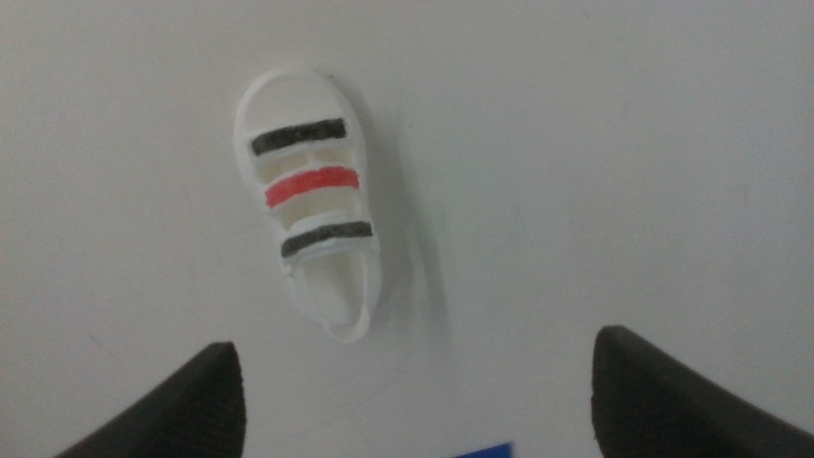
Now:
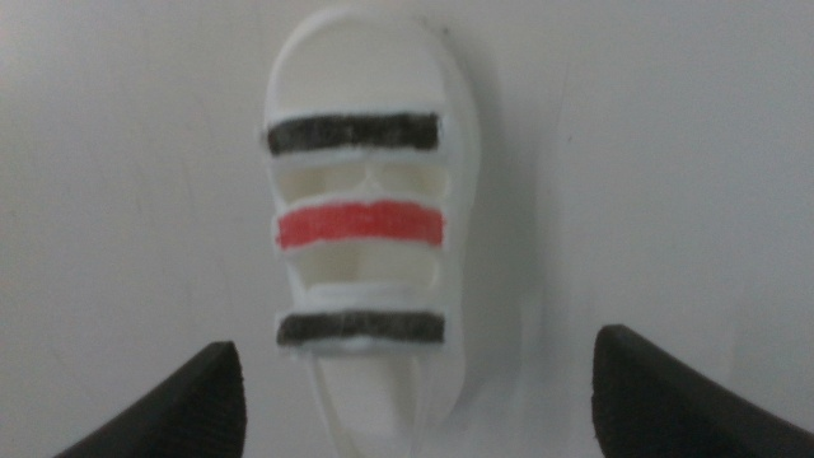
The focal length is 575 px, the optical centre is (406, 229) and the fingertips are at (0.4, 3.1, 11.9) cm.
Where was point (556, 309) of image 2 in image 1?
[425, 225]
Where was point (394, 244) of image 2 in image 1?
[336, 190]
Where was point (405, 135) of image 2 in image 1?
[328, 131]
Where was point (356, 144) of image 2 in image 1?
[303, 140]
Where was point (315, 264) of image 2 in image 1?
[293, 211]
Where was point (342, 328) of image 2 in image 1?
[319, 236]
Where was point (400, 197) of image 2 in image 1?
[332, 164]
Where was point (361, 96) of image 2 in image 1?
[298, 115]
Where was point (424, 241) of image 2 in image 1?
[350, 186]
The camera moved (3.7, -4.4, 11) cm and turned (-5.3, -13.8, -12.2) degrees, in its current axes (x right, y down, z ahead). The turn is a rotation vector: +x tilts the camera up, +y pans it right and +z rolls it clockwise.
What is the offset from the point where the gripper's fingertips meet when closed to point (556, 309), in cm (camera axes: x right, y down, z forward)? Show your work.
Same point in image 1: (425, 225)
Lens distortion: small
Corrected for the turn = (425, 225) rotated by (5.3, 13.8, 12.2) degrees = (573, 190)
Disparity in y = 190 - 309 = -119 px
Pixels from centre = 190 - 229 = -39 px
Depth = (focal length * move down - pixels from centre * move ahead) / disparity = (575 * (-4.4) - (-39) * 11) / (-119) = (-2530 - (-429)) / (-119) = -2101 / (-119) = 17.7 cm
Right of the camera = (x - centre x) * depth / focal length = (556 - 406) * 17.7 / 575 = 4.6 cm
Down from the camera = (y - centre y) * depth / focal length = (309 - 229) * 17.7 / 575 = 2.5 cm
Offset = (right, down, depth) - fingertips = (4.6, 2.5, 17.7) - (0.4, 3.1, 11.9) = (4.2, -0.6, 5.8) cm
Between the fingers? no
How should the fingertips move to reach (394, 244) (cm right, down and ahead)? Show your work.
Same point in image 1: (336, 190)
Lens distortion: small
Corrected for the turn = (336, 190) rotated by (5.3, 13.8, 12.2) degrees = (490, 137)
Disparity in y = 137 - 244 = -107 px
Pixels from centre = 137 - 229 = -92 px
Depth = (focal length * move down - pixels from centre * move ahead) / disparity = (575 * (-4.4) - (-92) * 11) / (-107) = (-2530 - (-1012)) / (-107) = -1518 / (-107) = 14.2 cm
Right of the camera = (x - centre x) * depth / focal length = (394 - 406) * 14.2 / 575 = -0.3 cm
Down from the camera = (y - centre y) * depth / focal length = (244 - 229) * 14.2 / 575 = 0.4 cm
Offset = (right, down, depth) - fingertips = (-0.3, 0.4, 14.2) - (0.4, 3.1, 11.9) = (-0.7, -2.7, 2.3) cm
Between the fingers? no
